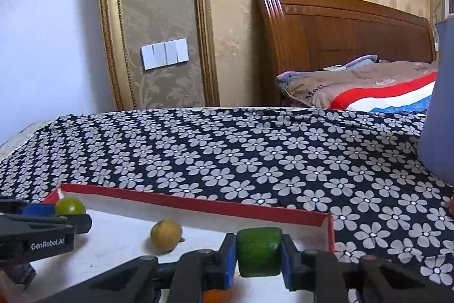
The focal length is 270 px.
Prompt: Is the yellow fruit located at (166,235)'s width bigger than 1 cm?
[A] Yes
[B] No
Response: A

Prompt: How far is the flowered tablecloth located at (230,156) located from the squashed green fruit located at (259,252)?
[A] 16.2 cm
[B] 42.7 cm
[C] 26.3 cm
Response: C

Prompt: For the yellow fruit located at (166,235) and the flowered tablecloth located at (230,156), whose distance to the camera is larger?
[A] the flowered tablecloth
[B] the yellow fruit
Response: A

